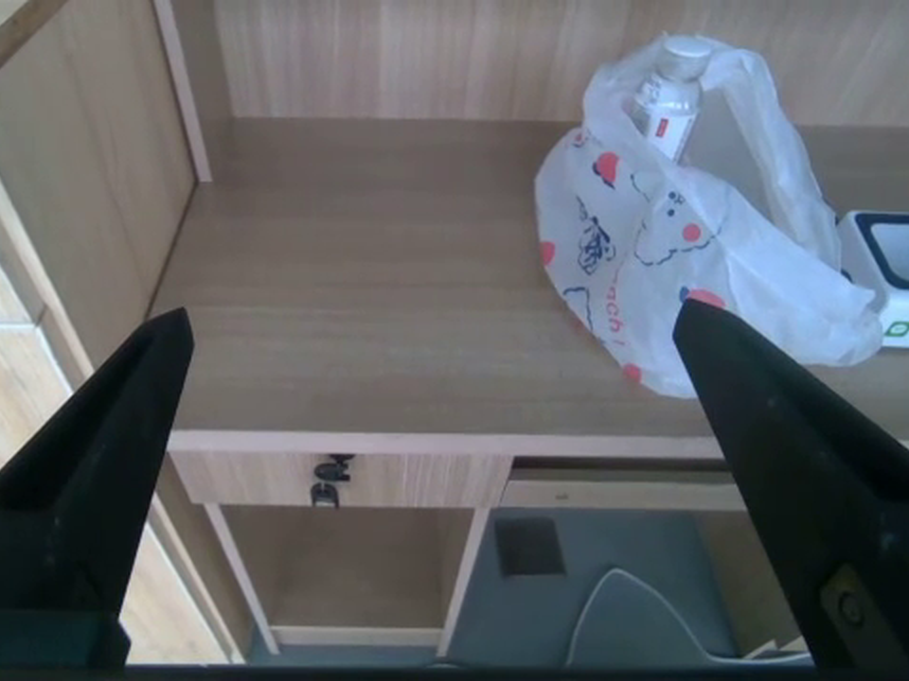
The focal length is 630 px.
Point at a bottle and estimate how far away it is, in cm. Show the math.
Position in the image: (665, 103)
Opposite edges: (644, 81), (700, 104)
Span in the image = √((700 − 644)² + (104 − 81)²) = 61 px
True span ≈ 4.7 cm
Distance = focal length × true span / span in the image = 630 × 4.7 / 61 = 48.5 cm
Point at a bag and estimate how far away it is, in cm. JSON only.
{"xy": [658, 237], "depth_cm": 41.1}
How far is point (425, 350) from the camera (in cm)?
51.5
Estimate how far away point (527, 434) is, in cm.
46.4
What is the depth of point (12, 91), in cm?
33.6
